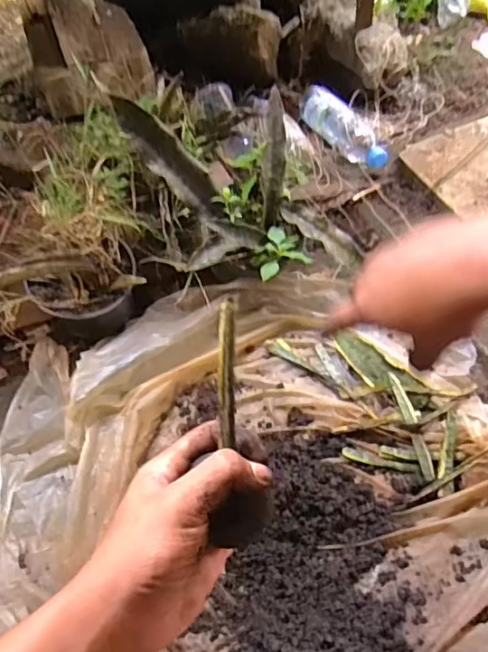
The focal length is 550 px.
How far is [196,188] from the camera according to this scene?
76.8 centimetres

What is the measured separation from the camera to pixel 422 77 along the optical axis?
1.225m

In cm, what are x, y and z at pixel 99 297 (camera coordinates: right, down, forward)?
(-20.6, -3.9, 80.2)

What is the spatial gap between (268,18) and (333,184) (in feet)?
1.467

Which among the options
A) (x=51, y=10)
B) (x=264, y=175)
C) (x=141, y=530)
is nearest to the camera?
(x=141, y=530)

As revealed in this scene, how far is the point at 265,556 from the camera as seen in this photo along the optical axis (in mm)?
615

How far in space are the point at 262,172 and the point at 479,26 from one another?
2.852ft

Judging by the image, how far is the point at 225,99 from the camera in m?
1.129

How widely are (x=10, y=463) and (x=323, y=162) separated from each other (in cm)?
76.0

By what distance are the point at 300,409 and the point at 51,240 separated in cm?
41.3

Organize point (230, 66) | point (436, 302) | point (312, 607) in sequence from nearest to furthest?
point (436, 302), point (312, 607), point (230, 66)

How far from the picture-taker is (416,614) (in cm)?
57.1

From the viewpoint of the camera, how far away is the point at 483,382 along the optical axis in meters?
0.757

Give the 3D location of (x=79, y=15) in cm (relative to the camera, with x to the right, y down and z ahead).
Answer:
(-29.0, -54.5, 104.6)

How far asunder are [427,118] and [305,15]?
1.173 ft

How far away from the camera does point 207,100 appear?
1113 millimetres

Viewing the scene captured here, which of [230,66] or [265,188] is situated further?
[230,66]

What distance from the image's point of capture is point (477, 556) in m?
0.604

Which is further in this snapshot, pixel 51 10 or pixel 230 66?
pixel 230 66

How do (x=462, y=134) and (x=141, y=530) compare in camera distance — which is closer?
(x=141, y=530)

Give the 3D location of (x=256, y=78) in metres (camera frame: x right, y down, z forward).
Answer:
(0.028, -0.522, 1.229)

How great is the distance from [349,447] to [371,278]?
1.259ft

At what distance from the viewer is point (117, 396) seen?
0.756m
